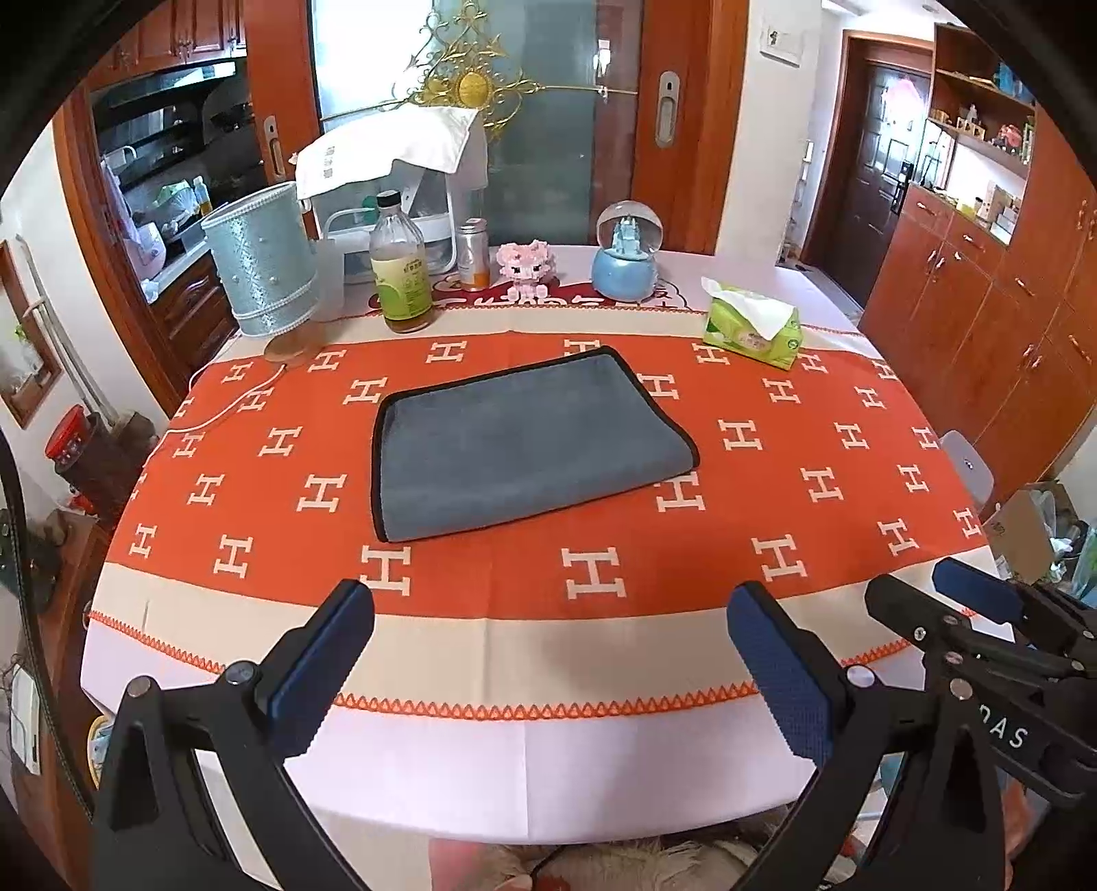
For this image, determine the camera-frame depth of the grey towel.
40.6 cm
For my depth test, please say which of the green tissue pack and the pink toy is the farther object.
the pink toy
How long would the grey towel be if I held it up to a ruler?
29.8 cm
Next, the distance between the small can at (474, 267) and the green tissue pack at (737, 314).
39.5 cm
